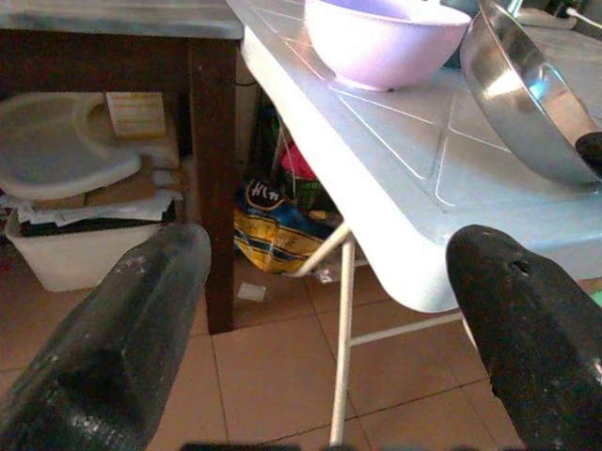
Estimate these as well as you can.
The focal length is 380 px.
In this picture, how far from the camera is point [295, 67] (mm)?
356 mm
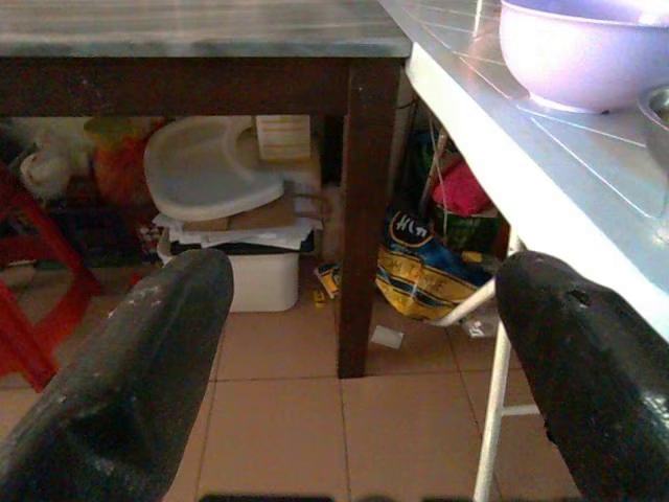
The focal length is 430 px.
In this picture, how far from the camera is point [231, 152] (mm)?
1028 mm
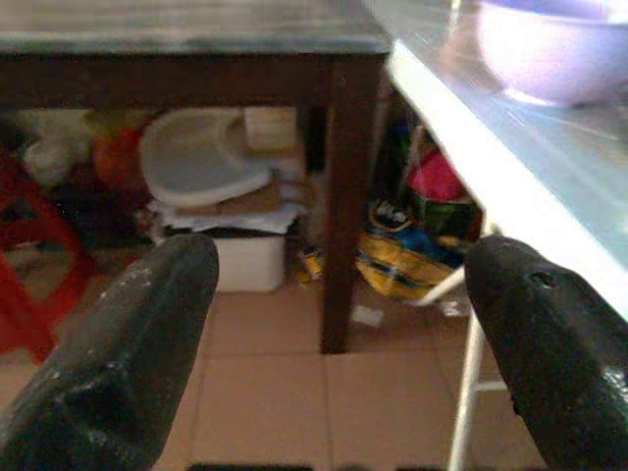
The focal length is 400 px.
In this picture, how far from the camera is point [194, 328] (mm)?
85 mm
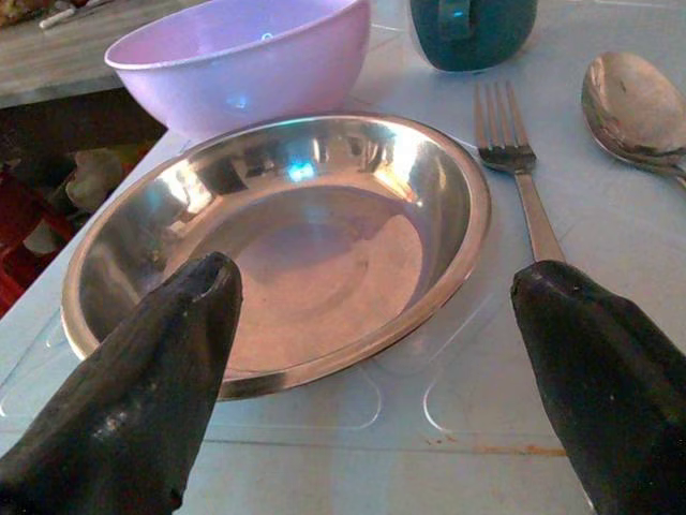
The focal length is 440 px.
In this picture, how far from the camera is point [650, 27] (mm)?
282 mm
